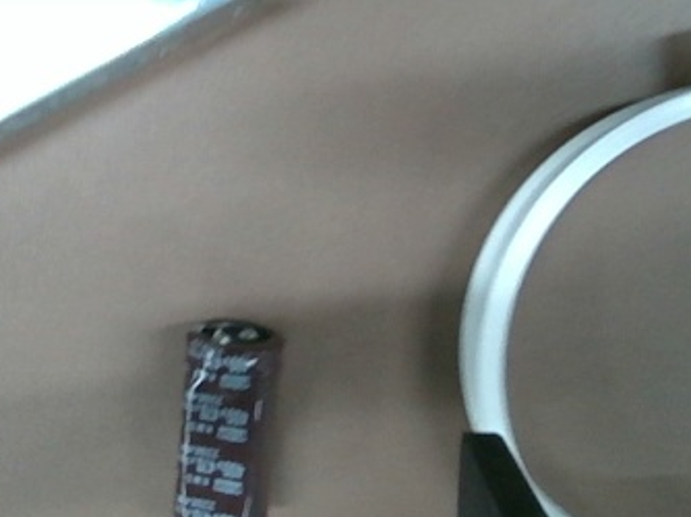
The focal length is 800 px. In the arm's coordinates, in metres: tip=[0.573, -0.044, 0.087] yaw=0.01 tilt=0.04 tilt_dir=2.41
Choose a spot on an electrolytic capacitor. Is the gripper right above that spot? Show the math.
Electrolytic capacitor: pixel (226, 435)
Where the gripper would land: (245, 373)
Error right in the picture: about -0.006 m
Error up in the picture: about -0.019 m
Picture right, in the arm's axes = (cos(yaw), sin(yaw)) = (cos(0.01), sin(0.01)) = (1.000, 0.010)
Picture up, in the arm's axes = (-sin(yaw), cos(yaw)) = (-0.010, 1.000)
Move = error right * picture right + error up * picture up = -0.006 * (1.000, 0.010) + (-0.019) * (-0.010, 1.000) = (-0.006, -0.019) m
Goal = tip + move = (0.573, -0.044) + (-0.006, -0.019) = (0.567, -0.063) m
Length of the move = sqrt((-0.006)^2 + (-0.019)^2) = 0.01992 m
Lined up (within 0.02 m)? 0.01992 < 0.02, so yes
